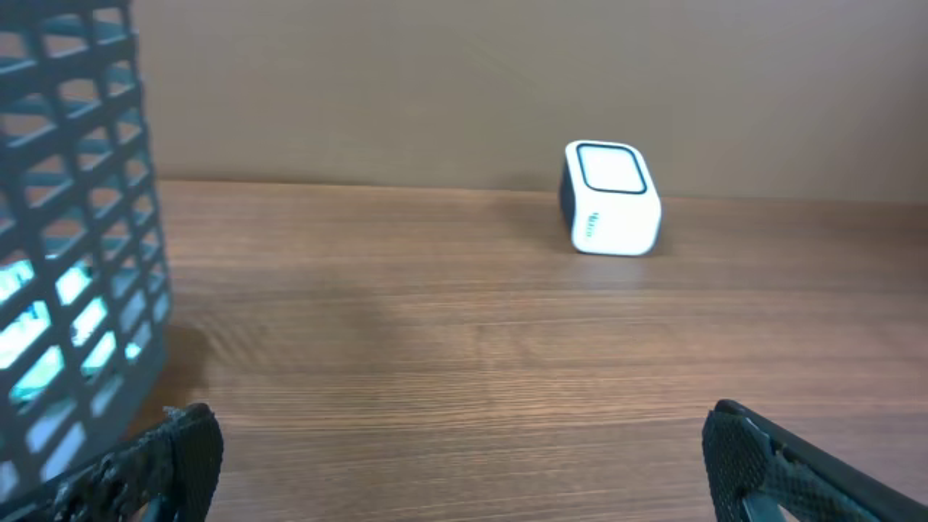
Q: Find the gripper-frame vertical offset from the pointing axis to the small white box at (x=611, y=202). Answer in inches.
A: Move the gripper 3.4in down.
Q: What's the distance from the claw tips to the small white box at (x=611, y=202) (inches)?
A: It's 16.9in.
